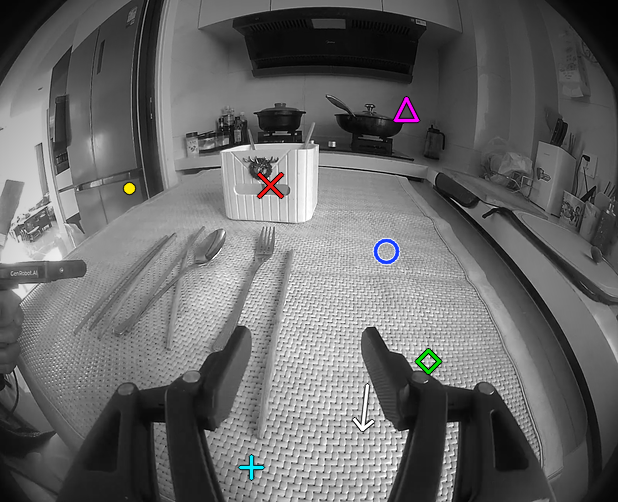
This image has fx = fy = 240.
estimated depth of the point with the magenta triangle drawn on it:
1.041 m
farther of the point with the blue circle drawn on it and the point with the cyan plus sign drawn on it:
the point with the blue circle drawn on it
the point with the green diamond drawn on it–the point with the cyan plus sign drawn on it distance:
0.159 m
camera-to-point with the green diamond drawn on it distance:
0.171 m
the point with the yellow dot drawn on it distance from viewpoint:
0.886 m
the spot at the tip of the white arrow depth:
0.128 m
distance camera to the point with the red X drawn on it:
0.365 m
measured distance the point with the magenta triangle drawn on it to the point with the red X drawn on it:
1.195 m
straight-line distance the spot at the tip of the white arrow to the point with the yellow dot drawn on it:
1.282 m
